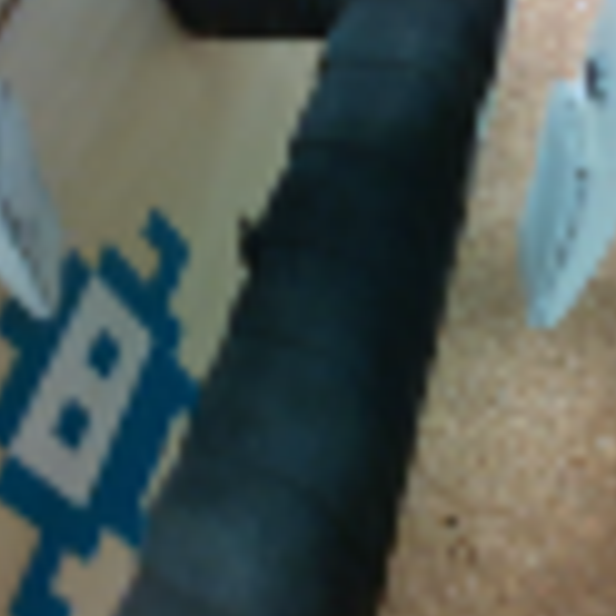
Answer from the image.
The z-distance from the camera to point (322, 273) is 15 cm.
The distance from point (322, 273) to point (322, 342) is 1 cm.
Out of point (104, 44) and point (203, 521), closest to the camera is point (203, 521).
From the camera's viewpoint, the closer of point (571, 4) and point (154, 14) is point (154, 14).
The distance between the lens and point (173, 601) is 13 cm.
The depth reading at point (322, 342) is 14 cm.
